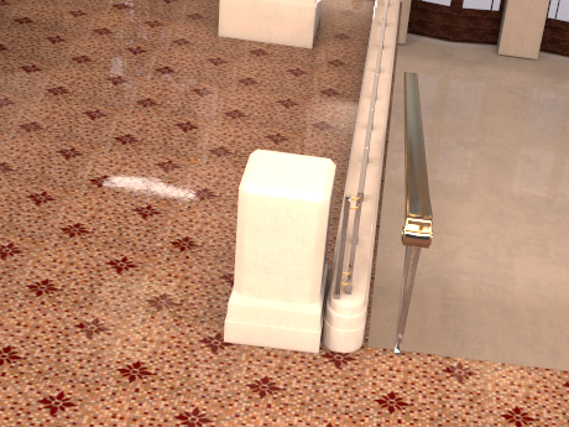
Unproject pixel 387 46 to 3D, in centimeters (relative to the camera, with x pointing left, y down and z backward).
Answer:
(-73, -118, -775)

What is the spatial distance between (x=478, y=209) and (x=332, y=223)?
21.9 feet

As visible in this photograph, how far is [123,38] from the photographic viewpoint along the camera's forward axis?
811 cm

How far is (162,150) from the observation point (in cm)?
667

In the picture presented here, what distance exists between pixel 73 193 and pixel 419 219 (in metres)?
2.31

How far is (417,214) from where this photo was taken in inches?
183

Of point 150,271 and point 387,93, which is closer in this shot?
point 150,271

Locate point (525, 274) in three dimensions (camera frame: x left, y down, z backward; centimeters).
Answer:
(-254, 64, -1133)

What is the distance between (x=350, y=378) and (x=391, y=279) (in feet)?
20.4

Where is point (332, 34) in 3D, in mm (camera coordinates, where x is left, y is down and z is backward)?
(-377, -1387, -8560)

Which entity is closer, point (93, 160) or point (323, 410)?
point (323, 410)

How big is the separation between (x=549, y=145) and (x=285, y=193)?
10048 millimetres

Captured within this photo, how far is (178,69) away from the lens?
7.72 meters

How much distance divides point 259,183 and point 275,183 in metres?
0.07

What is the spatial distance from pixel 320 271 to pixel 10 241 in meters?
1.73

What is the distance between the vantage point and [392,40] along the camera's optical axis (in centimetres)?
786

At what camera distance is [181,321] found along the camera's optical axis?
5199mm

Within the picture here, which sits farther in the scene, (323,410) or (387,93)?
(387,93)

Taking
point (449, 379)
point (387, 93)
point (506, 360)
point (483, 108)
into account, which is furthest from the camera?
point (483, 108)

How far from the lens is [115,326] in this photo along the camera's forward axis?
5135 millimetres

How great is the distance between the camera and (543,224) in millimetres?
12271

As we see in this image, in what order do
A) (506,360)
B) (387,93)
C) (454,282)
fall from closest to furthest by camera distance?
(387,93) < (506,360) < (454,282)

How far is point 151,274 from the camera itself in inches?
217
